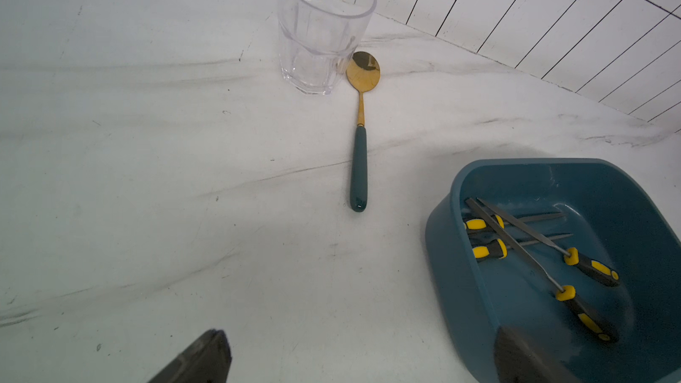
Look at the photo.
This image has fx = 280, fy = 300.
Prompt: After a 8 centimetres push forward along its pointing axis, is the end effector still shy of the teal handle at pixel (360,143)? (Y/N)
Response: Y.

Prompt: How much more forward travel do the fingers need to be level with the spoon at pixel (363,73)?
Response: Estimated 26.0 centimetres.

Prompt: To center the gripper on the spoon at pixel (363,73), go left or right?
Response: Should be right.

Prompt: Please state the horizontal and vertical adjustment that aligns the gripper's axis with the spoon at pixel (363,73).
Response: It's 1.2 centimetres right and 4.5 centimetres up in the gripper's frame.

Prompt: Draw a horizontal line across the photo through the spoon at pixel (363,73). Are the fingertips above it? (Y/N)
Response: N.

